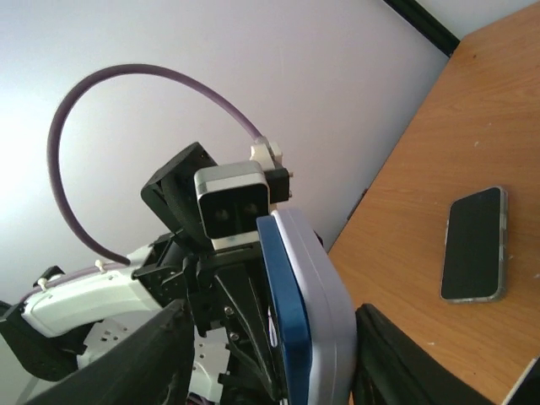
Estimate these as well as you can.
forward distance from the jaw tips along the gripper's pointing direction to the phone at <475, 253>	243 mm
the phone at <475, 253> offset left or right of the gripper	Right: 235 mm
